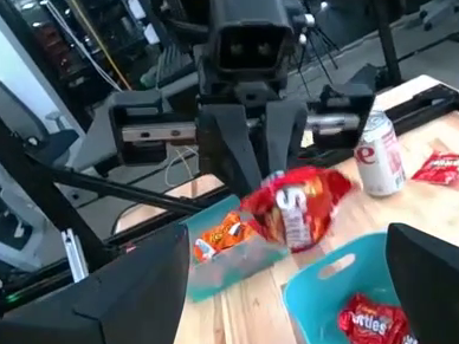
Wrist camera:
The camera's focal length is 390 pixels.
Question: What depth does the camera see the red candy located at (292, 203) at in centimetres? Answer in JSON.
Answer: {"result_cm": 18.9}

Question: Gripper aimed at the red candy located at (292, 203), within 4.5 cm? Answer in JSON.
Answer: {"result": true}

